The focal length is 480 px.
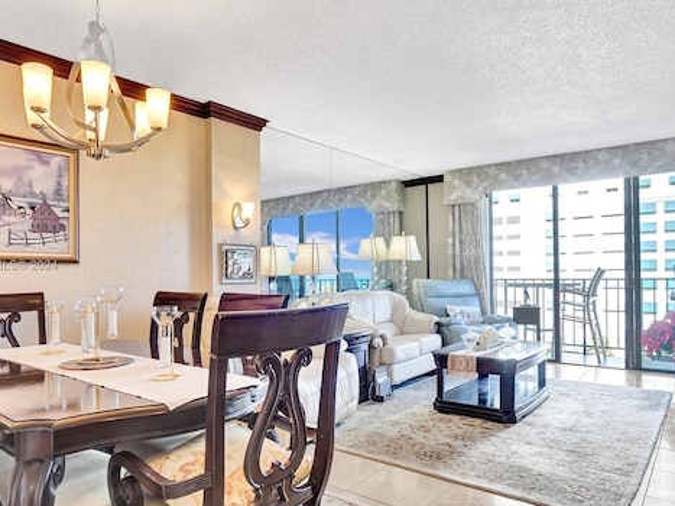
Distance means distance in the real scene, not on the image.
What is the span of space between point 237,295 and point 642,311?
5.07 m

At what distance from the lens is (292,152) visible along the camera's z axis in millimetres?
5642

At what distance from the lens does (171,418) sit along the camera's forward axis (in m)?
1.41

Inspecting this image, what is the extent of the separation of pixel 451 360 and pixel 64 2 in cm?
343

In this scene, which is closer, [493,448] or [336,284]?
[493,448]

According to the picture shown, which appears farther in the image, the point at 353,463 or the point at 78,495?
the point at 353,463

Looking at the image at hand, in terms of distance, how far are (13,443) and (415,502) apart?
73.7 inches

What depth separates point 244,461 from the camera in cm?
124

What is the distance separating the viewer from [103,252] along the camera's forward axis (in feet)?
11.5

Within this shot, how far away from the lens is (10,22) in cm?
273

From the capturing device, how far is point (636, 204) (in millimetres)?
5617

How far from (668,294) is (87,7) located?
6.16 m

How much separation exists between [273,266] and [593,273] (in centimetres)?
405

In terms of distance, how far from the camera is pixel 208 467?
1136 millimetres

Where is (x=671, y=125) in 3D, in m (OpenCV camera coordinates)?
(3.26, -1.24, 4.73)

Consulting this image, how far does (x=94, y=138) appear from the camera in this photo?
2260mm

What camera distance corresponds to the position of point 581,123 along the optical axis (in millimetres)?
4669

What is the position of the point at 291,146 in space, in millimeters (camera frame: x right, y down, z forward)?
(-524, -1192, 5431)

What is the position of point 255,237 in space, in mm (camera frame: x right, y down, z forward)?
(-794, -142, 4611)

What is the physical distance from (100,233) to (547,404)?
3.86 m

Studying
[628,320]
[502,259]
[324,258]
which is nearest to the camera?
[324,258]

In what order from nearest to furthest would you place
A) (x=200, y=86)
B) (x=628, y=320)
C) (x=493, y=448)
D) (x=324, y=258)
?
(x=493, y=448)
(x=200, y=86)
(x=324, y=258)
(x=628, y=320)

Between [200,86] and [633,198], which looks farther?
[633,198]
